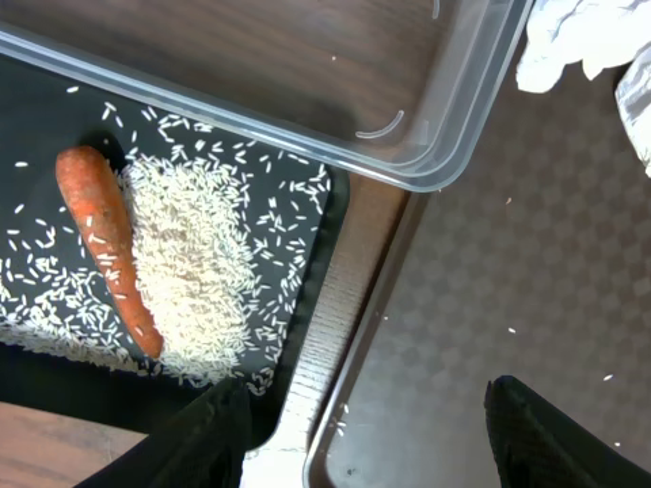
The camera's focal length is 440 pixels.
<question>What's the camera depth reading for the spot at (x=313, y=189), in mm? Just the number.</question>
<answer>266</answer>
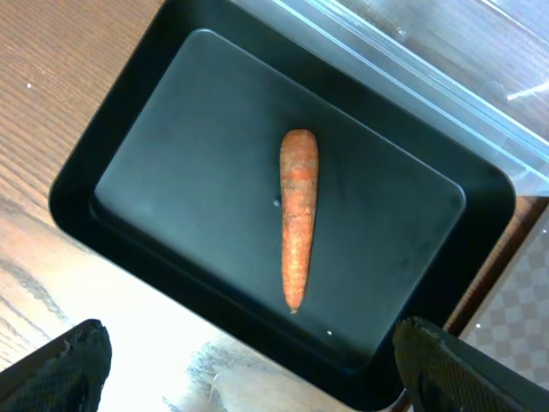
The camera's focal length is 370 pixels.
<question>What's the camera depth reading for the spot at (x=249, y=301), in mm? Just the number.</question>
<answer>281</answer>
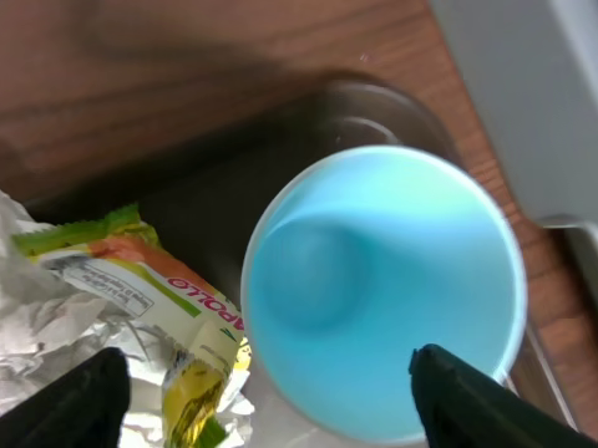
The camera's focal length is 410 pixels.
<question>What's the camera depth reading for the spot at (x=172, y=331), in mm? Just the number.</question>
<answer>118</answer>
